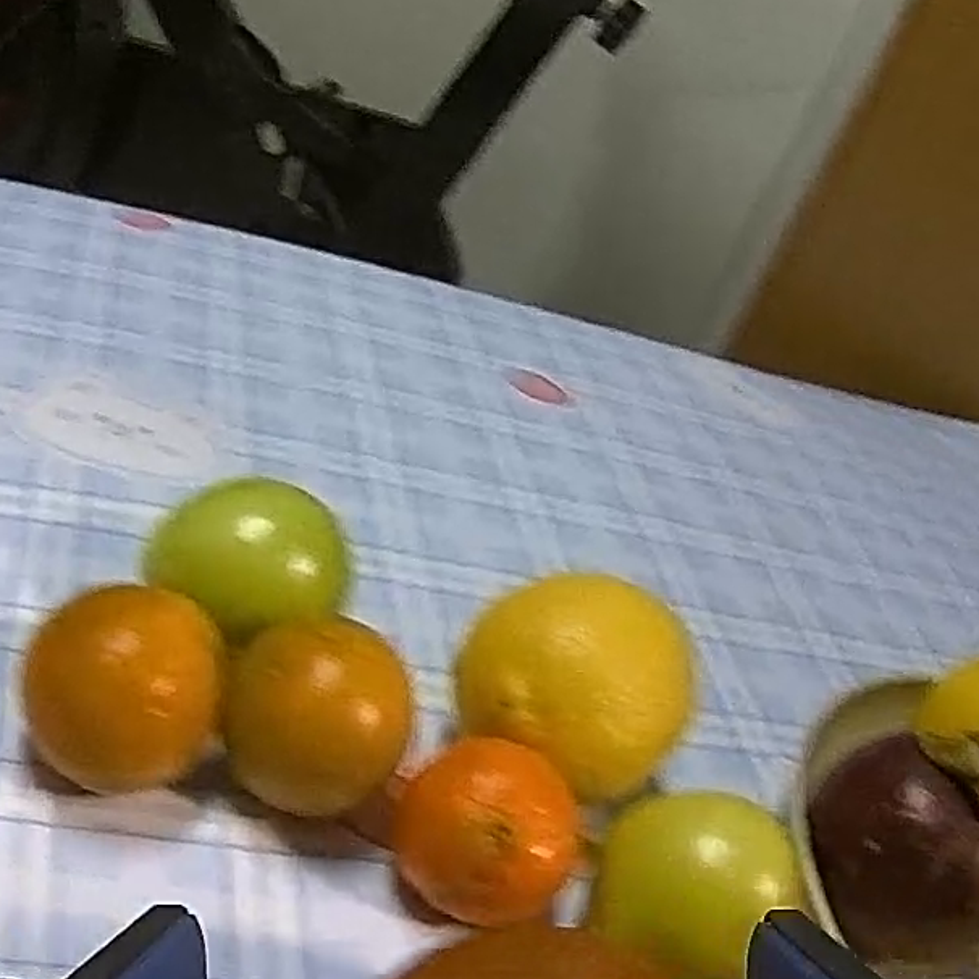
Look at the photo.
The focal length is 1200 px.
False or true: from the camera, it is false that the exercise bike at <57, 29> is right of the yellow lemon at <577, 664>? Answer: true
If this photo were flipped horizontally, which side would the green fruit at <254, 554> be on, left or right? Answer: right
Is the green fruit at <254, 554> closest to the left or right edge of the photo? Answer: left
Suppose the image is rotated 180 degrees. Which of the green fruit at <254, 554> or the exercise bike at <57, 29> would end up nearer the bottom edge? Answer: the exercise bike
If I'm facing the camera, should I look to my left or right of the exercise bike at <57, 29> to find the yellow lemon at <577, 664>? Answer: left
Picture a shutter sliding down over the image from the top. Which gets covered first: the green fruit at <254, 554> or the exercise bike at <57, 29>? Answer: the exercise bike
